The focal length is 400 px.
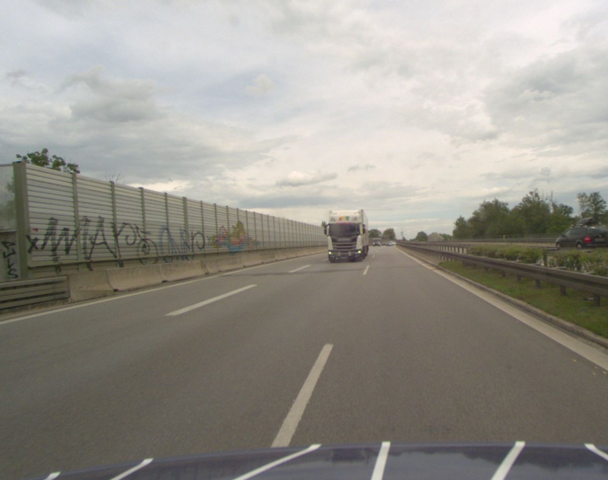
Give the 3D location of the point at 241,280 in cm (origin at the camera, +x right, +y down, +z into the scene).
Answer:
(-252, 186, 1884)

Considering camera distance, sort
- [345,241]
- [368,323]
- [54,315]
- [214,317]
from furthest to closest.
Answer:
[345,241] → [54,315] → [214,317] → [368,323]

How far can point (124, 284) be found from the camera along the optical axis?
51.7 ft

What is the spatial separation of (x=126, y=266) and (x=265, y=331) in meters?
12.3

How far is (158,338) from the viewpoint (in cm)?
796

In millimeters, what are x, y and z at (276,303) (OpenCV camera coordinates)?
(-604, 1751, 11236)

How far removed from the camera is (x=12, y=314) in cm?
1167

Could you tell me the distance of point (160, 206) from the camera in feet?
69.8

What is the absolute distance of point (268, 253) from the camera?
33275 mm

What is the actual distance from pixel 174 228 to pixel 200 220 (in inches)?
118

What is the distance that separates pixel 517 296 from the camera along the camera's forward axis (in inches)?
341

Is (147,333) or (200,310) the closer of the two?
(147,333)

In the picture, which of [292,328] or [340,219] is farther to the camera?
[340,219]

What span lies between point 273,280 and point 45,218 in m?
8.08

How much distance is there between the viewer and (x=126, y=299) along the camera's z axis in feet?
47.3

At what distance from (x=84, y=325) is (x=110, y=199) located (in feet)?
28.9

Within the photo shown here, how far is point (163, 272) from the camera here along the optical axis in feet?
60.3

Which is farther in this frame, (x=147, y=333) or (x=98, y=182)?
(x=98, y=182)

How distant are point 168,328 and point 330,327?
135 inches

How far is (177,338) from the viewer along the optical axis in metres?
7.90

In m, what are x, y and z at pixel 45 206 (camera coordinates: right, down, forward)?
(-7.90, -1.04, 14.71)

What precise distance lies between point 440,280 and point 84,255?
42.4 feet

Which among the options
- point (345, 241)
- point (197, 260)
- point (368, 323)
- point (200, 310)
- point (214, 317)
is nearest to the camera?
point (368, 323)
